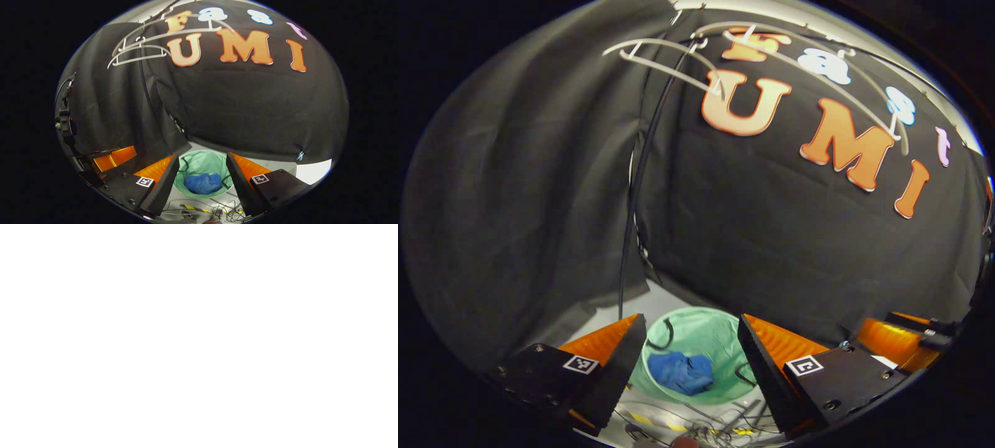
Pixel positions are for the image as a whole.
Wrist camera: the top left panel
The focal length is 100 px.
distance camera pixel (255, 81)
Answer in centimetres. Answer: 57.1 cm.
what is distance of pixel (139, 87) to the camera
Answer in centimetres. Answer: 79.8 cm.
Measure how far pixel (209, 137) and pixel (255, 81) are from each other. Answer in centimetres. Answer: 83.2 cm.
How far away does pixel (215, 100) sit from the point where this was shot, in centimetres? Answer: 80.8 cm.
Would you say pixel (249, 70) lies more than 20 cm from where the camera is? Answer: Yes.
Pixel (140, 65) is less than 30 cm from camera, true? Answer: No.
